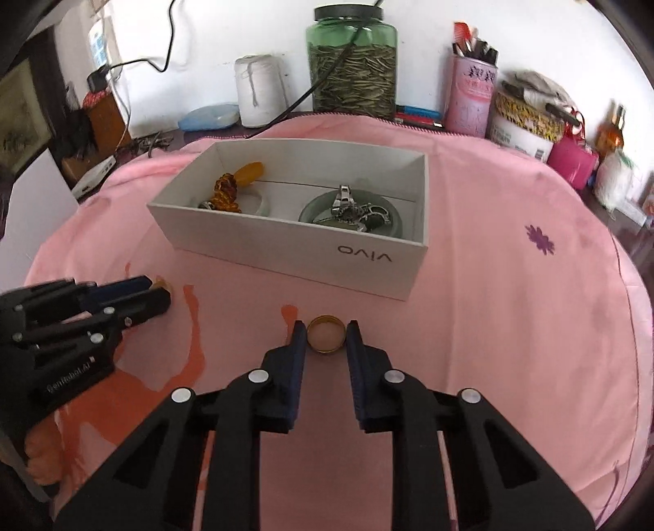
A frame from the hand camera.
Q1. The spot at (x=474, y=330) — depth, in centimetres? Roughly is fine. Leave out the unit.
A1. 12

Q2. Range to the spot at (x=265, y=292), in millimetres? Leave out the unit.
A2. 150

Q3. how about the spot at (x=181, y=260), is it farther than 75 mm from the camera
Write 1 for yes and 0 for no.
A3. 1

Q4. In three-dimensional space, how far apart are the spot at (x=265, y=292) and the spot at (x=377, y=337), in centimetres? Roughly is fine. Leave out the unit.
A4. 7

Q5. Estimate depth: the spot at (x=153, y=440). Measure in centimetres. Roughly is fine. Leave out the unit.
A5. 4

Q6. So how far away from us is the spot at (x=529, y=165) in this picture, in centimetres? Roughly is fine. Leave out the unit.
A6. 20

